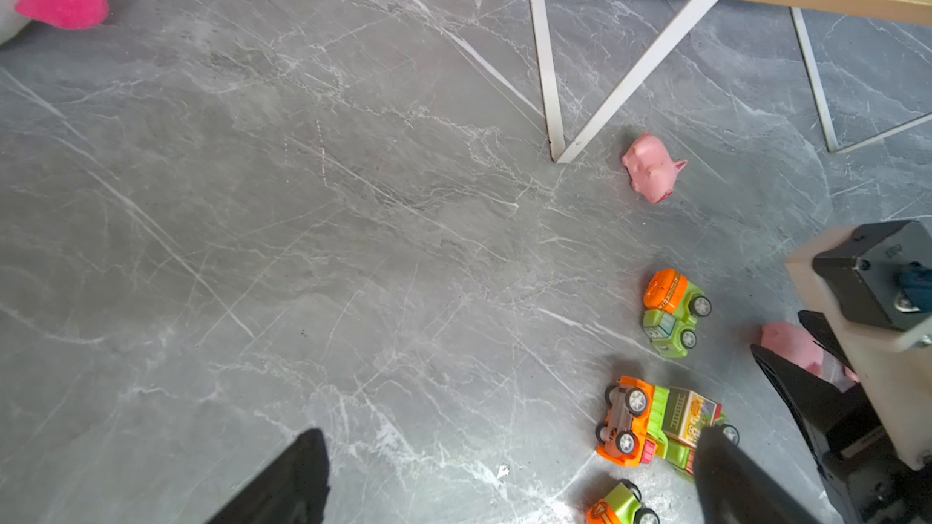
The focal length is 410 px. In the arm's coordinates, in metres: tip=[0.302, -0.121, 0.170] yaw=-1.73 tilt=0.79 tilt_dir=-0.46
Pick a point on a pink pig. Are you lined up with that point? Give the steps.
Pink pig: at (646, 159)
Where the gripper would land if lowered straight down: (437, 387)
Gap right in the image ≈ 0.135 m
Gap up in the image ≈ 0.140 m
Image right, in the arm's axes = (cos(yaw), sin(yaw)) = (cos(-1.73), sin(-1.73)) = (-0.159, -0.987)
Image up, in the arm's axes = (-sin(yaw), cos(yaw)) = (0.987, -0.159)
Move = gap right × image right + gap up × image up = 0.135 × (-0.159, -0.987) + 0.140 × (0.987, -0.159) = (0.117, -0.156) m
New position = tip + move = (0.302, -0.121) + (0.117, -0.156) = (0.419, -0.277) m
Distance to move = √(0.117² + (-0.156)²) = 0.195 m
Lined up (within 0.02 m)? 0.195 ≥ 0.02, so no
